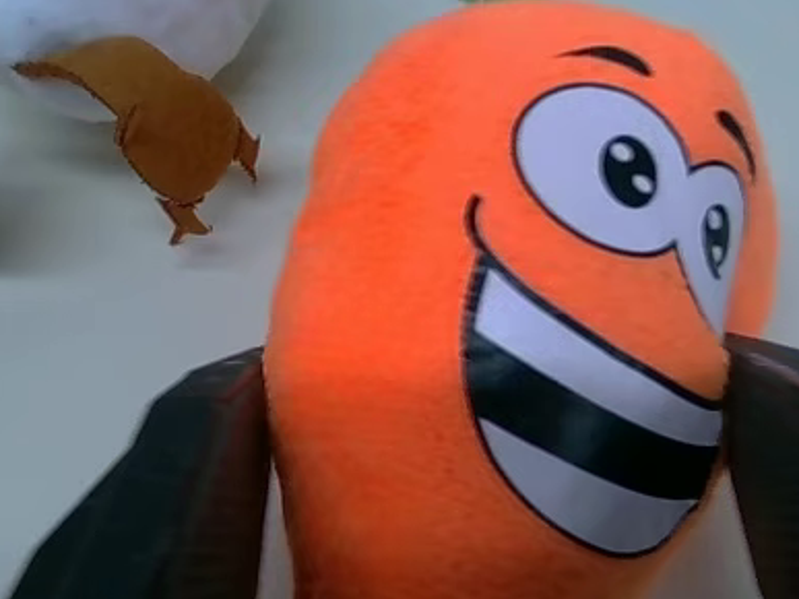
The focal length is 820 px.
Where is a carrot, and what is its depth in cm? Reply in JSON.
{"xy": [405, 323], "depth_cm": 8.1}
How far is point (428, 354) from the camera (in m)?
0.08
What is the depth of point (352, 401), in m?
0.08
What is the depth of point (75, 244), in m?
0.14
